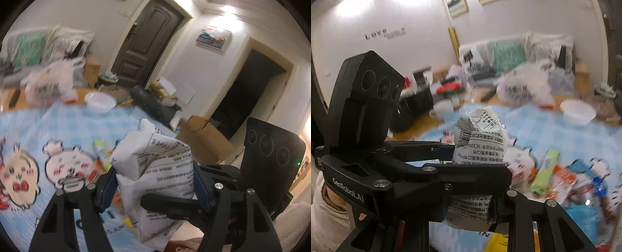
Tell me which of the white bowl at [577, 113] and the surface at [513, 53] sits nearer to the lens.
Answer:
the white bowl at [577, 113]
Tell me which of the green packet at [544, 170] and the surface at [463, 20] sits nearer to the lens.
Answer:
the green packet at [544, 170]
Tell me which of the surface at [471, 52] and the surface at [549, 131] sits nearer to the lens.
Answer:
the surface at [549, 131]
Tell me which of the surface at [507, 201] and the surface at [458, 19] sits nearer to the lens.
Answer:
the surface at [507, 201]
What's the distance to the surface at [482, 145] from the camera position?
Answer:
94 millimetres
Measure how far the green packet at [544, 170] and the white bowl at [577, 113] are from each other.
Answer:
311 millimetres
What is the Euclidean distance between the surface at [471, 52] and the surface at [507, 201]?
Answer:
2150 millimetres
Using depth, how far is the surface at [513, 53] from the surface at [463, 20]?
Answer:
1147 millimetres
